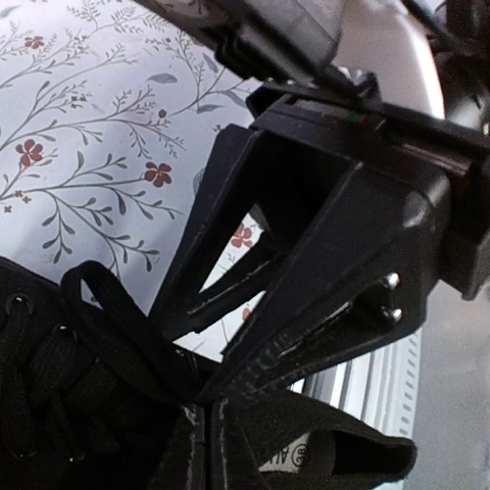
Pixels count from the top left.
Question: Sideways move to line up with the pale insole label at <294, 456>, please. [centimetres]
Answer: Right 4.5 cm

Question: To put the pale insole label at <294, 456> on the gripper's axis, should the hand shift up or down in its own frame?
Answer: Down

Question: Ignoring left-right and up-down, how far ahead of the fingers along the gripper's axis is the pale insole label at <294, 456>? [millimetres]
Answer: 27 mm

